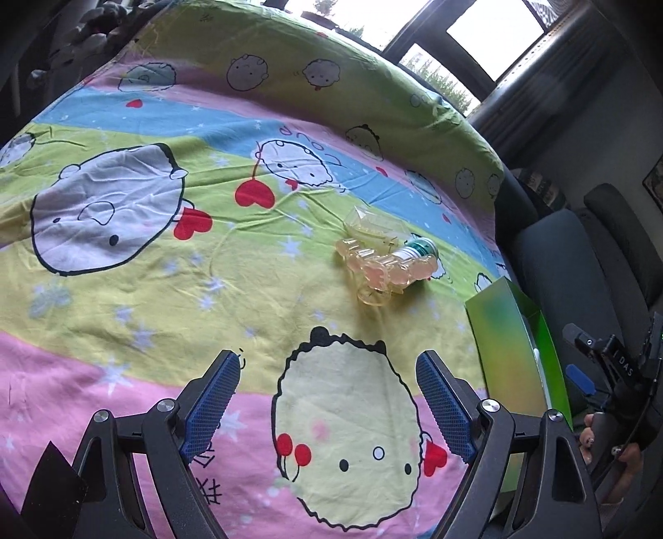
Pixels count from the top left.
Is point (291, 213) further away from the camera than point (243, 407)? Reply YES or NO.
YES

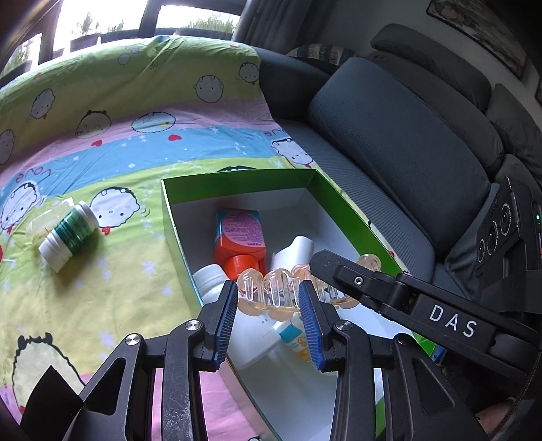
Is point (336, 346) further away from the camera than point (184, 241)? Reply YES or NO.
NO

